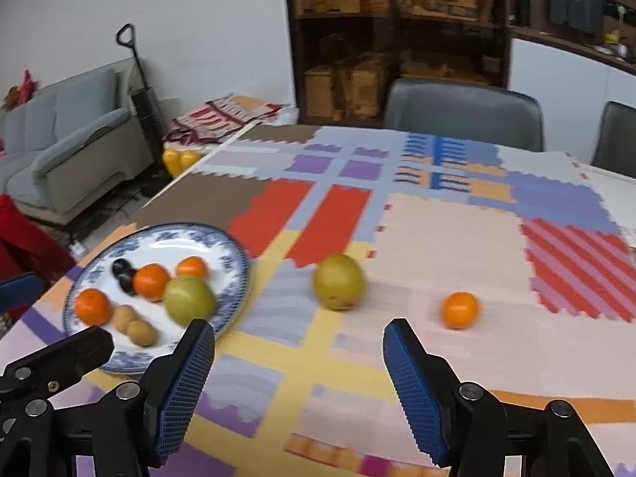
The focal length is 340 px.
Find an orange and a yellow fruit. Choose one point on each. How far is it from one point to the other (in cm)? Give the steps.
Orange: pixel (459, 310), depth ≈ 25.5 cm
Yellow fruit: pixel (337, 280), depth ≈ 27.9 cm
Gap in the image plane ≈ 10.5 cm
Depth gap = 27.9 - 25.5 = 2.4 cm
Total distance = sqrt(gap in the image plane^2 + depth gap^2) = sqrt(10.5^2 + 2.4^2) = 10.8 cm
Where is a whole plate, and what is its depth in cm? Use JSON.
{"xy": [167, 243], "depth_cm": 39.4}
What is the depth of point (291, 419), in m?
0.221
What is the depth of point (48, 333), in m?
0.288
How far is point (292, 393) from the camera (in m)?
0.238
